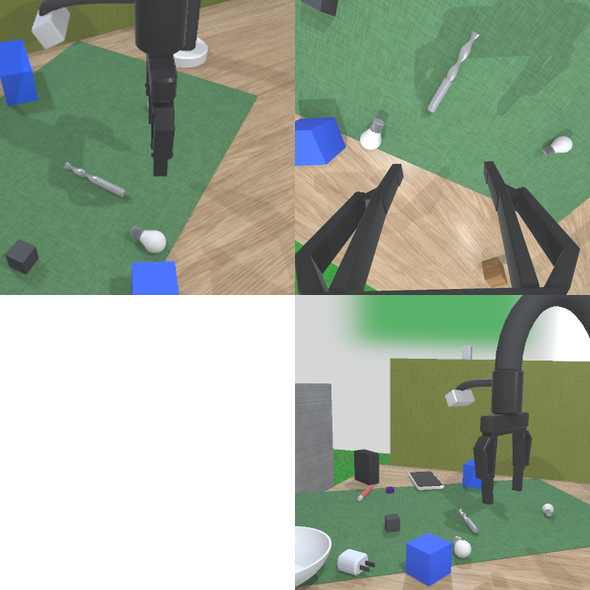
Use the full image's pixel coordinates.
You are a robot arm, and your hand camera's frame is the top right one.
The real-world distance between the bulb near x=372, y=135 and the block near x=309, y=141 is approximately six centimetres.
Relative to the camera, the block near x=309, y=141 sits at a depth of twenty centimetres.
In camera coordinates, the bulb near x=372, y=135 has a depth of twenty-two centimetres.
The distance from the point at x=436, y=142 to the point at x=384, y=134 is seven centimetres.
